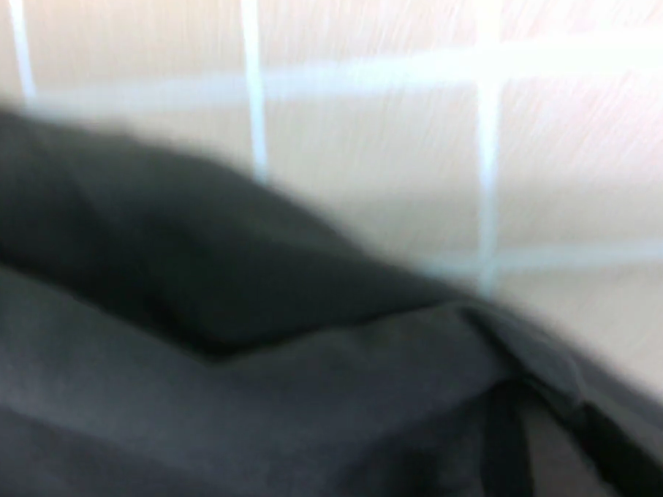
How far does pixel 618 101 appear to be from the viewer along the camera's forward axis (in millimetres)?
135

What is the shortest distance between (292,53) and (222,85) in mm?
16

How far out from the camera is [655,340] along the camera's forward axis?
14.3cm

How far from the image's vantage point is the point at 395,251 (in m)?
0.141

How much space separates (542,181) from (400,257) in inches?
1.28

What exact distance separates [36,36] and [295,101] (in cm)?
5.5

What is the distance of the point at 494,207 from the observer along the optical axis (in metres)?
0.139

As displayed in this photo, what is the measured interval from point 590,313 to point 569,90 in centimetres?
4.6

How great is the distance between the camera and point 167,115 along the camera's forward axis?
0.448ft

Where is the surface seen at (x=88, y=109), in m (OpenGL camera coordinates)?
(-0.051, 0.029, -0.137)

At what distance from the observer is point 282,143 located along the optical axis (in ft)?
0.450

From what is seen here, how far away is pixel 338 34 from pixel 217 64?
25mm

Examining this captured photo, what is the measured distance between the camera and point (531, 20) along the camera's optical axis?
13.2 centimetres

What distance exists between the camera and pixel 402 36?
133 mm

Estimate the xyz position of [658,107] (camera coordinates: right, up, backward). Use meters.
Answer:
(0.064, 0.028, -0.135)

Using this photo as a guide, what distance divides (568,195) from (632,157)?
0.046 ft

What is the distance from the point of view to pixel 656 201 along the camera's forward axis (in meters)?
0.138

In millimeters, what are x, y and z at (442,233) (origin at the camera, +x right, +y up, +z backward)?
(23, 3, -140)
